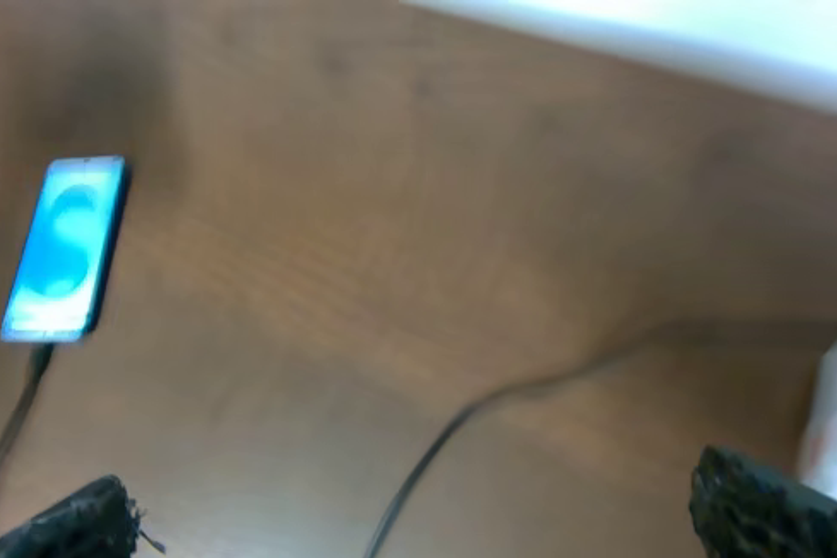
Prompt: The phone — real length?
[a] 10.4 inches
[b] 6.4 inches
Response: b

Prompt: Give me the range from the camera to the phone.
[a] 17.1 inches
[b] 32.8 inches
Response: a

